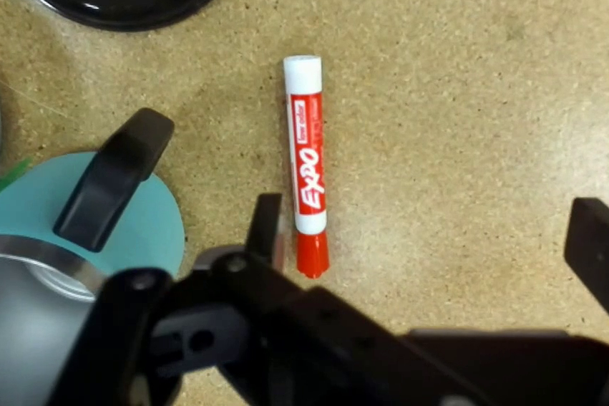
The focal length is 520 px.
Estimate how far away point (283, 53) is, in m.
0.268
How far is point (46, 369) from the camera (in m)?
0.226
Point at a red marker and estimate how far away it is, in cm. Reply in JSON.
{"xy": [303, 64], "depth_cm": 25.3}
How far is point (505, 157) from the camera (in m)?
0.295
